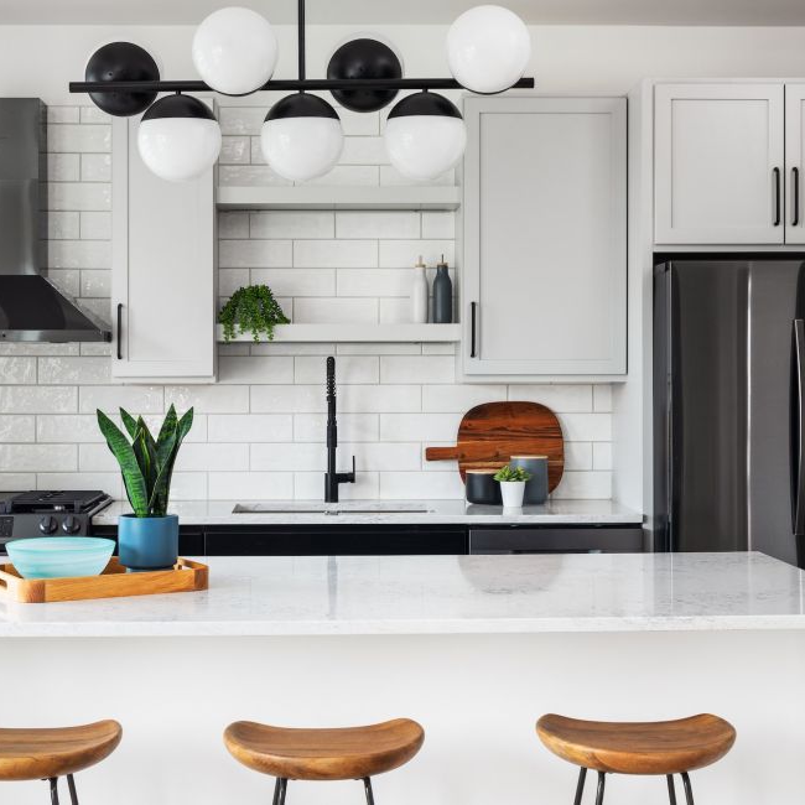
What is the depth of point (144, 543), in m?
2.336
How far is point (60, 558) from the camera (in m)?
2.234
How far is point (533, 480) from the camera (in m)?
4.023
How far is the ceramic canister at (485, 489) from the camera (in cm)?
407.0
